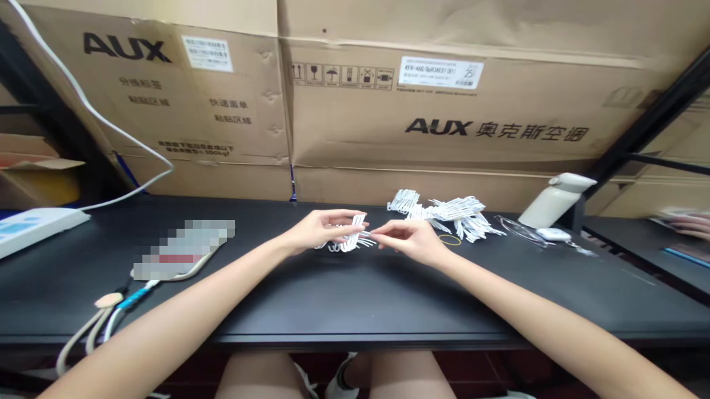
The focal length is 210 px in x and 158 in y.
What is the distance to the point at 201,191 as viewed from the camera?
1.856 feet

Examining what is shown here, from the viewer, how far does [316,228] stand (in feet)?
0.993

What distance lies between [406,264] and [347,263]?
0.104 m

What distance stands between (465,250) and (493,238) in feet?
0.313

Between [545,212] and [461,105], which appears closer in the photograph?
[461,105]

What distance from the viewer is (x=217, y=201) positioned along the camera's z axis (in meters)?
0.565

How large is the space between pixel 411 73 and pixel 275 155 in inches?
12.96

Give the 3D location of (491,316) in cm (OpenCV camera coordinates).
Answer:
(18.7, 21.0, 26.9)

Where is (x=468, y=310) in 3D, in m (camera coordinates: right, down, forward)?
(0.155, 0.199, 0.270)

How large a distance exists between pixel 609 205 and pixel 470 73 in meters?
0.664

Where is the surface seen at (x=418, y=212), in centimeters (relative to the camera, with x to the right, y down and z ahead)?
(14.3, 3.8, 47.3)

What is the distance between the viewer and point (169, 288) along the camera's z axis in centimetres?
28.3

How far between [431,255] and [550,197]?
1.413 ft

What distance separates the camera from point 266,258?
0.864 feet

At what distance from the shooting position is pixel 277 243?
27.7 cm

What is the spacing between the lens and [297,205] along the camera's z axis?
56.9 centimetres

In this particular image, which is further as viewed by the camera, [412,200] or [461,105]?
[412,200]

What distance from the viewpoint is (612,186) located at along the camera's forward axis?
585 millimetres

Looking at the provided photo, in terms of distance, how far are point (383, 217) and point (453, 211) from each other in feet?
0.562

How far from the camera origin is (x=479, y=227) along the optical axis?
0.437 metres
